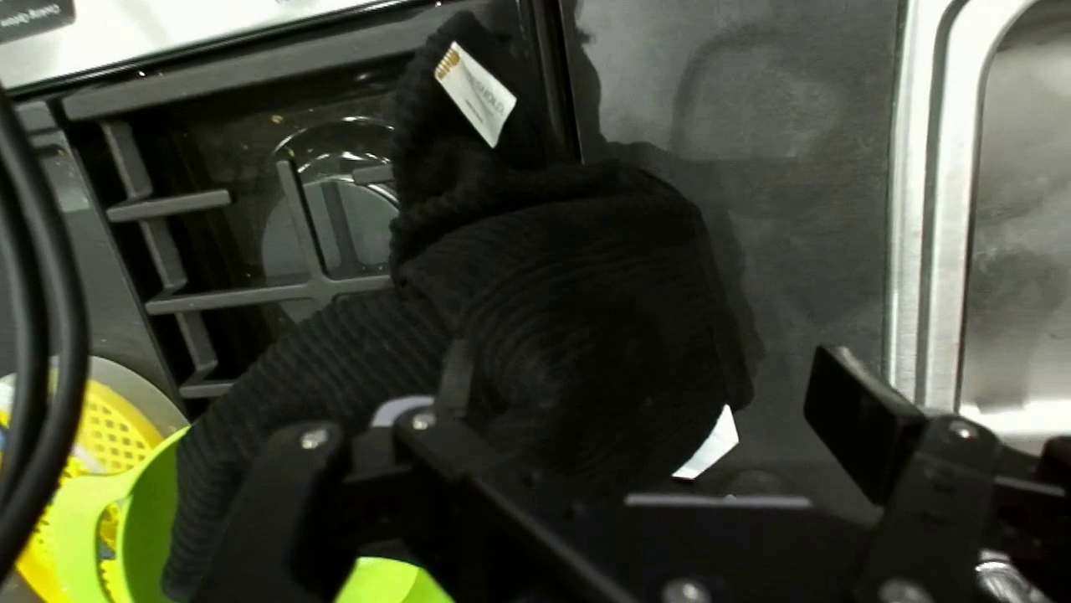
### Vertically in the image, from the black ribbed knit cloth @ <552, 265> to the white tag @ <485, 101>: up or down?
Up

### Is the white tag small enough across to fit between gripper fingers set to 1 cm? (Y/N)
N

